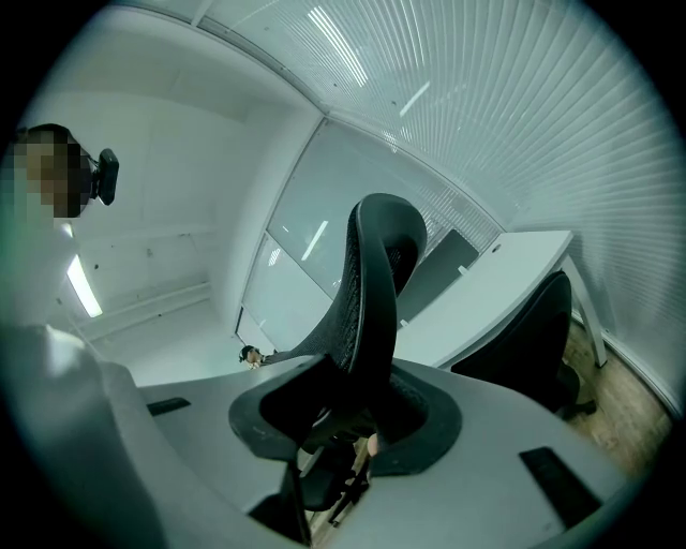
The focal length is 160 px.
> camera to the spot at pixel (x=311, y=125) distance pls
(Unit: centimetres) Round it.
119
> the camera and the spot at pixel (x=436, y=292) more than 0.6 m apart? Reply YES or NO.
YES
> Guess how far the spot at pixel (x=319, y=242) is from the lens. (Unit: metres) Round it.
1.41
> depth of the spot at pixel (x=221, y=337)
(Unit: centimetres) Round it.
258
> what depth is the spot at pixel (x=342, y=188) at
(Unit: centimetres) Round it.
121
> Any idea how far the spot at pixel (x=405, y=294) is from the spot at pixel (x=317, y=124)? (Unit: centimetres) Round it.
166
